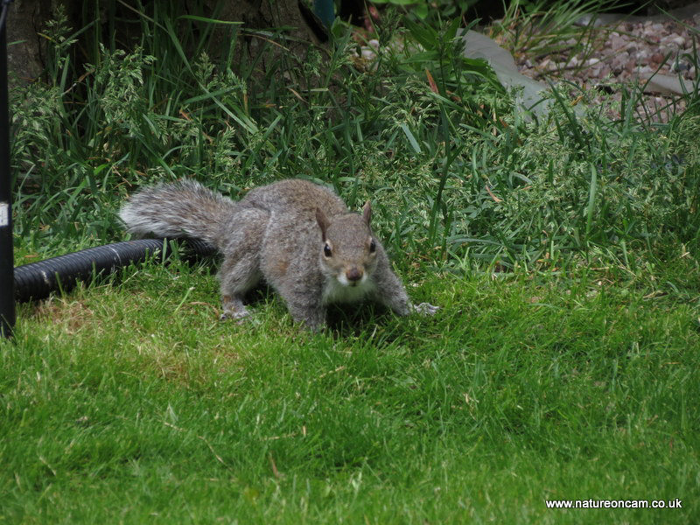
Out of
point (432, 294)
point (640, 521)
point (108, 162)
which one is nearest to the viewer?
point (640, 521)

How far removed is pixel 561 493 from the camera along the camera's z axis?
517 cm

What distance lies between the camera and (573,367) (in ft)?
22.9

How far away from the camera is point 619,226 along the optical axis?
29.1 feet

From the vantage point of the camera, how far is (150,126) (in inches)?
382

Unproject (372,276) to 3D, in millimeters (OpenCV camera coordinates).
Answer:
(97, 59, 7430)

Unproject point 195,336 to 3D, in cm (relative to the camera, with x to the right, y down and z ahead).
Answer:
(-65, 31, 720)

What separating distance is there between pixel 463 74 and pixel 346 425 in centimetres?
583

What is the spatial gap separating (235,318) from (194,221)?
1.10 metres

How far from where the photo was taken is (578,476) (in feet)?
17.6

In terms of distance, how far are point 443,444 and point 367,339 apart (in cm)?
166

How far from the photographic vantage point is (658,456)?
5555mm

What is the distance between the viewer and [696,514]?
4902mm

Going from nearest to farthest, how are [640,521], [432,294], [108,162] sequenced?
[640,521] < [432,294] < [108,162]

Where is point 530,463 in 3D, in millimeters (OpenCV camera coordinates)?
(593, 659, 5605)

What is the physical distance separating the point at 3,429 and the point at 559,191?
3998 millimetres

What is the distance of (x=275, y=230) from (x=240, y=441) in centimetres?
247

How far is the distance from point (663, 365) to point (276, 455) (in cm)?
197

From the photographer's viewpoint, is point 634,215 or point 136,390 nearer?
point 136,390

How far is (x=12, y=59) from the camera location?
32.9 feet

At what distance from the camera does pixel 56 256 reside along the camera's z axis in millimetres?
8070

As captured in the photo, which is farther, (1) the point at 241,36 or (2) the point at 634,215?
(1) the point at 241,36

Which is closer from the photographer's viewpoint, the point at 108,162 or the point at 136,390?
the point at 136,390
